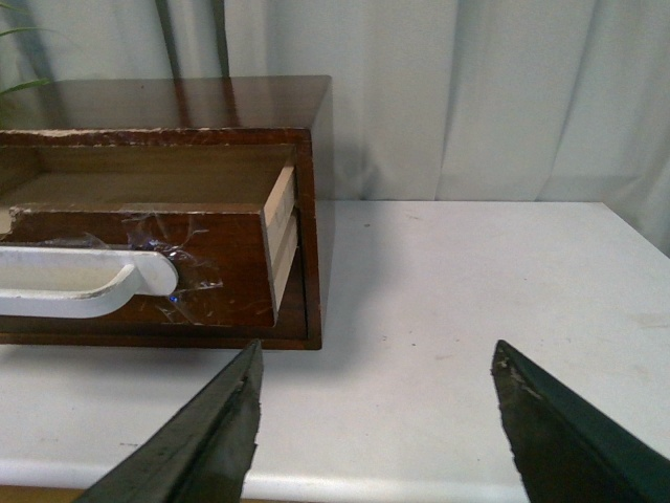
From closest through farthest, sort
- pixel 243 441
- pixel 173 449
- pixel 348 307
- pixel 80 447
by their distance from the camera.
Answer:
pixel 173 449
pixel 243 441
pixel 80 447
pixel 348 307

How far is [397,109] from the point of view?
59.9cm

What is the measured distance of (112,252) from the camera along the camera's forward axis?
0.23 metres

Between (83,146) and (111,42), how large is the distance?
363 mm

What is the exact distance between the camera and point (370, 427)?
0.33m

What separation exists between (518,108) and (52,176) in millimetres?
601

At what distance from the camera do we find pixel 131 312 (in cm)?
26.1

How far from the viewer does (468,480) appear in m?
0.29

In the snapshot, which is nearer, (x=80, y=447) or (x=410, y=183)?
(x=80, y=447)

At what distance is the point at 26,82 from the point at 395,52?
53.8cm

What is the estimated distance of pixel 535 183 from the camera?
65.6 centimetres

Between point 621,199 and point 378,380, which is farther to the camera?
point 621,199

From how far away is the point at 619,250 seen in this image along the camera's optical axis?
55.1 cm

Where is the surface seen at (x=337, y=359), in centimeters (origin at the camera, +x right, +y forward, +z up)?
(0.2, 39.7, -9.8)

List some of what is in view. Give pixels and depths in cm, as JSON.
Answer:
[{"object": "pale curtain", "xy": [471, 93], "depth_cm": 58.0}, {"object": "drawer", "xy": [156, 267], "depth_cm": 23.4}, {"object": "white handle", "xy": [72, 283], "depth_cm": 24.2}]

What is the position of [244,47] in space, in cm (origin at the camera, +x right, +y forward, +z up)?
(-12.3, 55.8, 28.1)

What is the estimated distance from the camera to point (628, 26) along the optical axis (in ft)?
1.74

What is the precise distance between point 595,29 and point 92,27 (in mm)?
670
